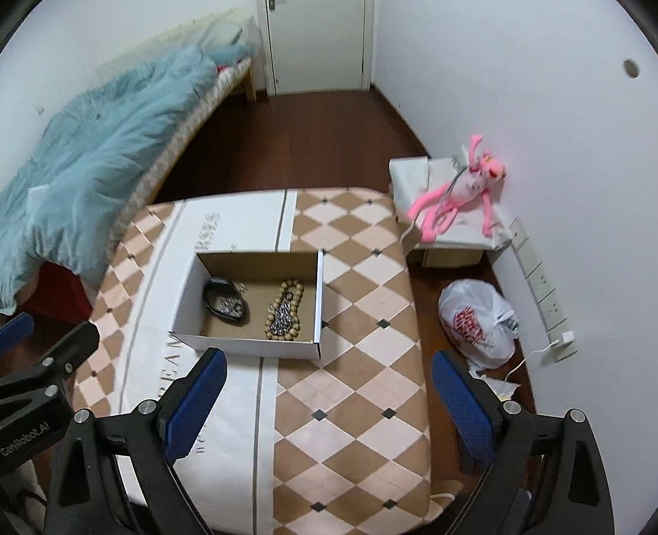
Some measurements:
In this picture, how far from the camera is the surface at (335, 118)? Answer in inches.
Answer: 66.0 inches
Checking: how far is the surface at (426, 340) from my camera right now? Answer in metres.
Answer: 0.773 metres
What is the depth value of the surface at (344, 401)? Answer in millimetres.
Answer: 292 millimetres
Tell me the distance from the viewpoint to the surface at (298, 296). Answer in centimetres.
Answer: 36.7 centimetres
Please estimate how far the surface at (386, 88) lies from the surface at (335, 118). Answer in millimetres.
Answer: 534 millimetres
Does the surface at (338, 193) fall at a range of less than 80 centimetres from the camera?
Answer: yes
